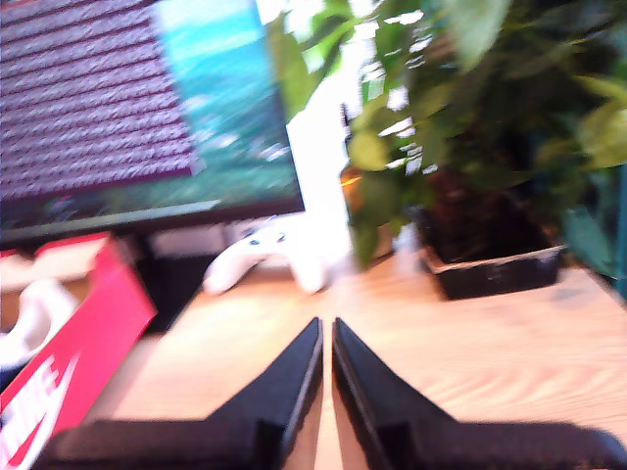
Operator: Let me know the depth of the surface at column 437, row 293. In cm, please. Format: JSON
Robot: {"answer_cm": 46.2}
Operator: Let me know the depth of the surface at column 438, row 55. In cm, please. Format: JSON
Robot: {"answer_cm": 35.5}
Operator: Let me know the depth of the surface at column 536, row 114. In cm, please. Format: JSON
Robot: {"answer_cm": 37.1}
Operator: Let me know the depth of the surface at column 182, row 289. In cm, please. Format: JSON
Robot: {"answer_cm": 58.2}
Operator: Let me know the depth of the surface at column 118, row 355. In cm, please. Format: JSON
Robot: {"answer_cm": 44.8}
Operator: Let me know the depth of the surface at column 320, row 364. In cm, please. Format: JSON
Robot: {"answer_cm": 11.4}
